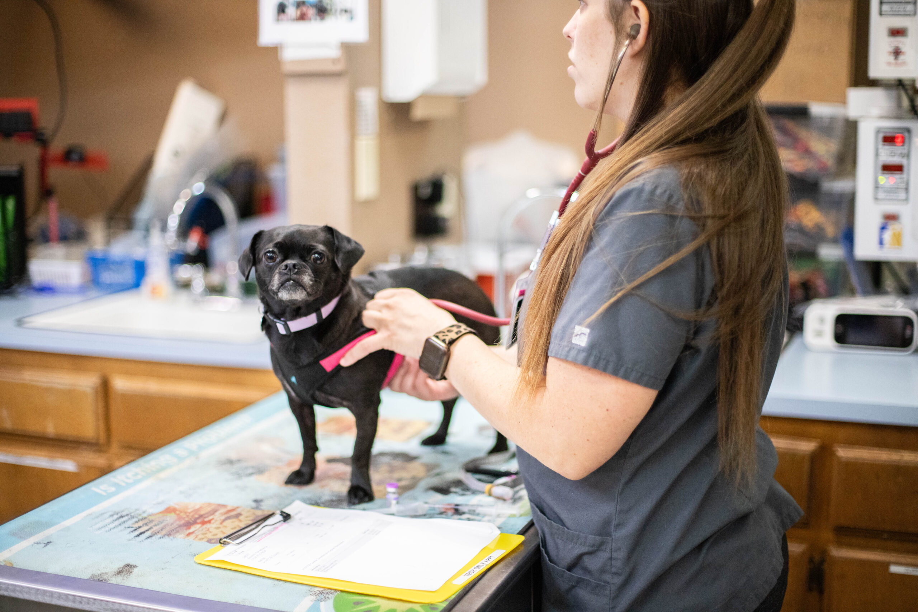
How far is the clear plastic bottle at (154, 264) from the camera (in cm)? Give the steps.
Edges: (159, 222), (148, 297)
Actual size ≈ 26.5 cm
Size in the image = sqrt((159 - 148)^2 + (297 - 222)^2) = 76 px
Focal length ≈ 760 px
Distance = focal length * actual size / size in the image = 760 * 26.5 / 76 = 265.0 cm
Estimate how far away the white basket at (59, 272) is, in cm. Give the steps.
Edges: (29, 273), (90, 275)
Actual size ≈ 22.7 cm
Size in the image = sqrt((90 - 29)^2 + (275 - 273)^2) = 61 px
Distance = focal length * actual size / size in the image = 760 * 22.7 / 61 = 282.8 cm
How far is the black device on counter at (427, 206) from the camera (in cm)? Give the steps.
Edges: (429, 178), (430, 237)
Actual size ≈ 20.8 cm
Size in the image = sqrt((430 - 429)^2 + (237 - 178)^2) = 59 px
Distance = focal length * actual size / size in the image = 760 * 20.8 / 59 = 267.9 cm
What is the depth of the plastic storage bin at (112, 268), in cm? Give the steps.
Edges: (86, 260), (145, 265)
Actual size ≈ 21.9 cm
Size in the image = sqrt((145 - 86)^2 + (265 - 260)^2) = 59 px
Distance = focal length * actual size / size in the image = 760 * 21.9 / 59 = 282.1 cm
